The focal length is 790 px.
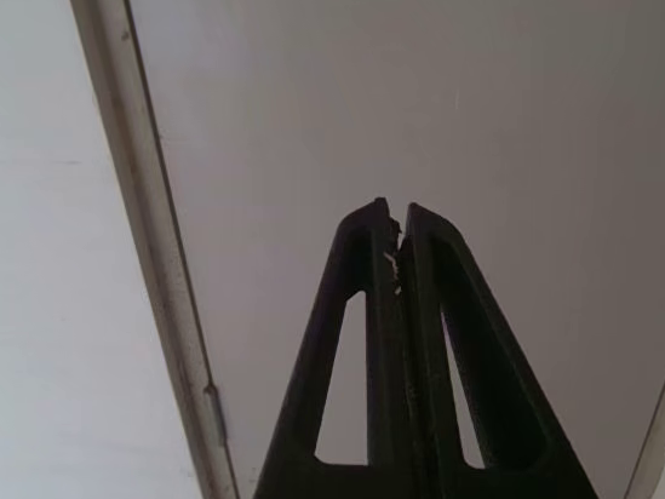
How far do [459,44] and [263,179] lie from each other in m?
0.212

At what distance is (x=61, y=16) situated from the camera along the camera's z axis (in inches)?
23.70

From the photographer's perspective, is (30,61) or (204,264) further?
(204,264)

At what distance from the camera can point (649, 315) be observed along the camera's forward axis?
790 millimetres

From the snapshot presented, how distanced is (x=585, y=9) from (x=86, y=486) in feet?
2.664

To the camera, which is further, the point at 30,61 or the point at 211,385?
the point at 211,385

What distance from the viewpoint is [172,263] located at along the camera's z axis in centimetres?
79.3

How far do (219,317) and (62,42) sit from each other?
0.334 meters

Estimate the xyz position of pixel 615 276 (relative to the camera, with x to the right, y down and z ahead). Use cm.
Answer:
(27.2, 2.6, 76.0)

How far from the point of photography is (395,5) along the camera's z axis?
60.7 cm

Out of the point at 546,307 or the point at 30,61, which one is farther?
the point at 546,307

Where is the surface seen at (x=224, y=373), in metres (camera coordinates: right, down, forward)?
(-0.122, 0.141, 0.894)

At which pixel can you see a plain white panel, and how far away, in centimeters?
(471, 62), 63.2 centimeters

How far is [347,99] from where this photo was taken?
660 millimetres

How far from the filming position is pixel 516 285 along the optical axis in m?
0.774

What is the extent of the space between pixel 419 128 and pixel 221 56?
17.6 cm

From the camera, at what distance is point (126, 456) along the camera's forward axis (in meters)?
0.957

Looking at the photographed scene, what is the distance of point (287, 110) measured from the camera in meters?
0.671
